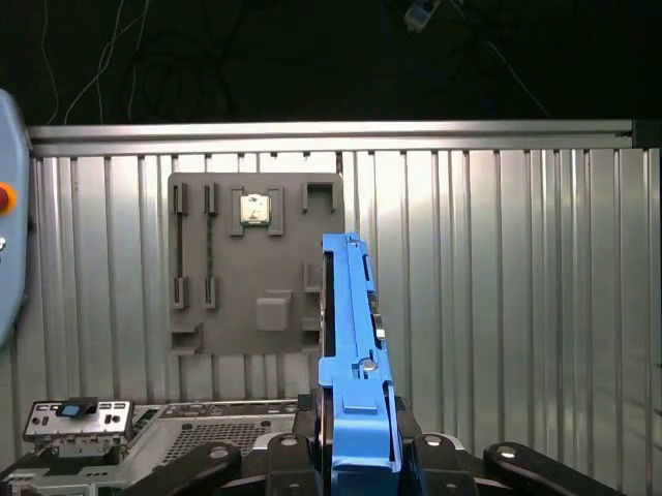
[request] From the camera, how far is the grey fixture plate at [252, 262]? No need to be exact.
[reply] Around 49 centimeters.
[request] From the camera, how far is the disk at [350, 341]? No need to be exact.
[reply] Around 15 centimeters.
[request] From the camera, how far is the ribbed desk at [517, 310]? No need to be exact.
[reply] Around 52 centimeters.
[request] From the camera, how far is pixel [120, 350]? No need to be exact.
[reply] Around 49 centimeters.
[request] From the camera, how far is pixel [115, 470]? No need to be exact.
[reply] Around 34 centimeters.
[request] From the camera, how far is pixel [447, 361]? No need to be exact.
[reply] Around 52 centimeters.
